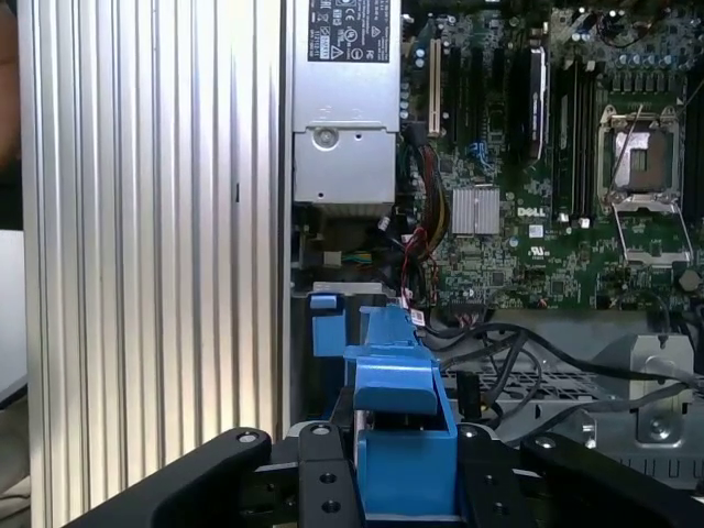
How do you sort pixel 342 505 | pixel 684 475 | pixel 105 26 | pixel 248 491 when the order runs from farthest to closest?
pixel 105 26, pixel 684 475, pixel 248 491, pixel 342 505

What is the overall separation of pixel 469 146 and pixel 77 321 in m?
0.422

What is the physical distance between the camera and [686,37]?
40.5 cm

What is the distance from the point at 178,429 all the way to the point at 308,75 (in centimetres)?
36.0

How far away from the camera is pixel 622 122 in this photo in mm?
403

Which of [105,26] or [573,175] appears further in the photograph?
[105,26]

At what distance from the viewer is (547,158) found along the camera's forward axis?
0.408m

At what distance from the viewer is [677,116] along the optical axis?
40.6 cm

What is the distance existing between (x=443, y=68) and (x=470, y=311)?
228mm

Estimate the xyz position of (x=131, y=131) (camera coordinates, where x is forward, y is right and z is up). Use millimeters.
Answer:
(429, -218, 138)

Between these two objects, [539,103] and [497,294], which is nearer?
[539,103]

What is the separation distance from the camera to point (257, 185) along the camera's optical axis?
43.2 centimetres

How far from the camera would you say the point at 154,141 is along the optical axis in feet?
1.410

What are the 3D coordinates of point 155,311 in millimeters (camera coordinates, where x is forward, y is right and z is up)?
(434, -196, -42)

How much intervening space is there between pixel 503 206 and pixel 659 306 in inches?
7.08

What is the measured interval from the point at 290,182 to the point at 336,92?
0.200 feet

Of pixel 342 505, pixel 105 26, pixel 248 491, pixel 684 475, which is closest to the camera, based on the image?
pixel 342 505

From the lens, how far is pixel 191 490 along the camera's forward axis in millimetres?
91

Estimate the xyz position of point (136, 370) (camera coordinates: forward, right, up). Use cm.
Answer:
(43.5, -21.5, -10.1)

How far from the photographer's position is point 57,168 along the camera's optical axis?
1.415ft

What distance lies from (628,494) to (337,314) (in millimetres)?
204

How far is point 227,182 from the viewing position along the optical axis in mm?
432

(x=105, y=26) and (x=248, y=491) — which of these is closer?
(x=248, y=491)
